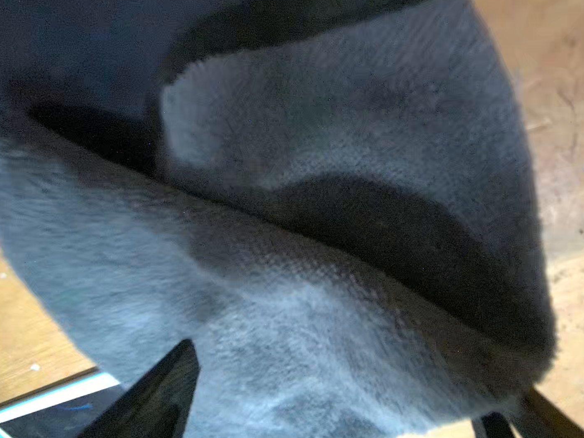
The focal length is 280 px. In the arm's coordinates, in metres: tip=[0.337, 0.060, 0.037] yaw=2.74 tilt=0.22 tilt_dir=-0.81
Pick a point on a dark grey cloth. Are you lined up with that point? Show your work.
Dark grey cloth: pixel (328, 239)
Where the gripper would land: (331, 295)
Offset right in the image ≈ -0.001 m
Offset up in the image ≈ 0.030 m
Image right, in the arm's axes = (cos(yaw), sin(yaw)) = (cos(2.74), sin(2.74)) = (-0.920, 0.391)
Image up, in the arm's axes = (-sin(yaw), cos(yaw)) = (-0.391, -0.920)
Move = offset right * image right + offset up * image up = -0.001 * (-0.920, 0.391) + 0.030 * (-0.391, -0.920) = (-0.011, -0.028) m
Target = tip + move = (0.337, 0.060) + (-0.011, -0.028) = (0.326, 0.032) m
Distance to move = sqrt((-0.011)^2 + (-0.028)^2) = 0.030 m
Lined up (within 0.02 m)? 0.030 >= 0.02, so no
